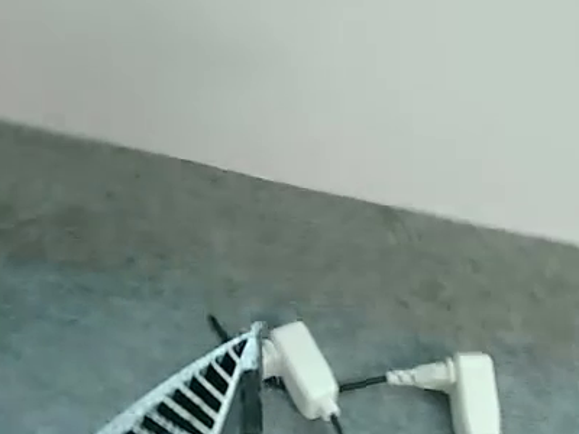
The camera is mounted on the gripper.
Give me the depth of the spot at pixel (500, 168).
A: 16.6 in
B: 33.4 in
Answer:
A: 16.6 in
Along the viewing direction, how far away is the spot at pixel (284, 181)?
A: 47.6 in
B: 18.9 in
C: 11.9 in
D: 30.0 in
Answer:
B: 18.9 in
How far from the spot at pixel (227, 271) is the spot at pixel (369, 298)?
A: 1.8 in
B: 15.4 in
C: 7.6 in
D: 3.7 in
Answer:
D: 3.7 in
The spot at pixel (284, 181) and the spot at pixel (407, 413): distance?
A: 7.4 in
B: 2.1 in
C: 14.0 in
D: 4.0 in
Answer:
A: 7.4 in
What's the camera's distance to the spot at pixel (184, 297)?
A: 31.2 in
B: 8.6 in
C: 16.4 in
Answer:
C: 16.4 in
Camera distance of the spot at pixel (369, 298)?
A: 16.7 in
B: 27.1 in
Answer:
A: 16.7 in
